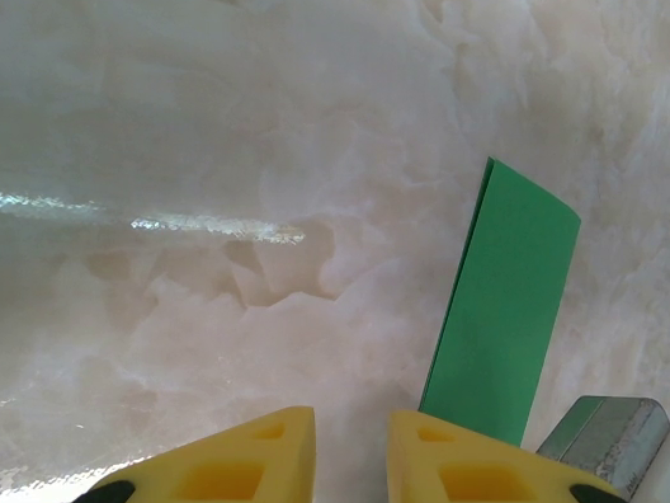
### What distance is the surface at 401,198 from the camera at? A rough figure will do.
0.19 m

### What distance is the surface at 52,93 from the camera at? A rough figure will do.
0.11 m

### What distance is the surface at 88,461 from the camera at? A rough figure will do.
0.13 m

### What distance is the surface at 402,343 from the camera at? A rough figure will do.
0.20 m

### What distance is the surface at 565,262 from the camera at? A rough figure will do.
0.28 m

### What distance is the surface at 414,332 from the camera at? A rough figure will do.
0.20 m

